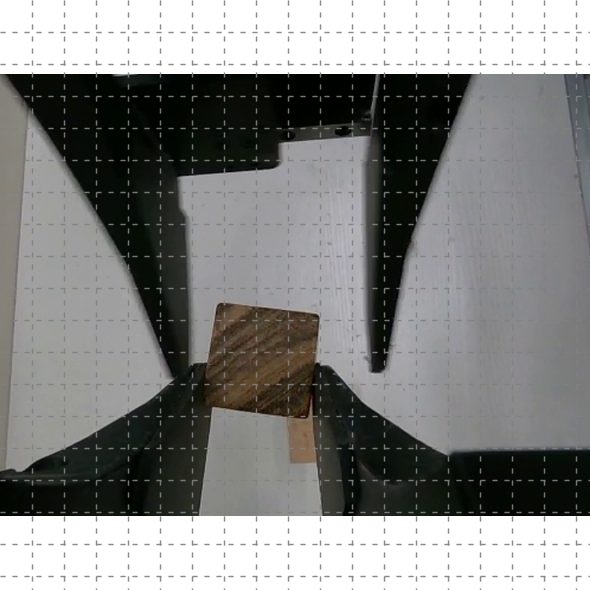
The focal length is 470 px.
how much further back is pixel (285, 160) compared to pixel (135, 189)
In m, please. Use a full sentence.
The depth offset of pixel (285, 160) relative to pixel (135, 189) is 0.425 m.

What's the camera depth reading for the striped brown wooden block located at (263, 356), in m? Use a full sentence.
The camera sees the striped brown wooden block located at (263, 356) at a depth of 0.129 m.

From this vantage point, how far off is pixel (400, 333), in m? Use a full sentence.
Looking through the camera, pixel (400, 333) is about 0.467 m away.

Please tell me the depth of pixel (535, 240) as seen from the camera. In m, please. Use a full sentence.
The camera sees pixel (535, 240) at a depth of 0.446 m.

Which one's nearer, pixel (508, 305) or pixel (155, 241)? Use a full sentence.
Between pixel (155, 241) and pixel (508, 305), the nearer to the camera turns out to be pixel (155, 241).

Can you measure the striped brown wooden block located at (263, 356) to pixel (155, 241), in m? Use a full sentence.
Between the striped brown wooden block located at (263, 356) and pixel (155, 241), the distance is 0.045 m.

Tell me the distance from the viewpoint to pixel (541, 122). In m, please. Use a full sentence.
Seen from the camera, pixel (541, 122) lies at a depth of 0.467 m.

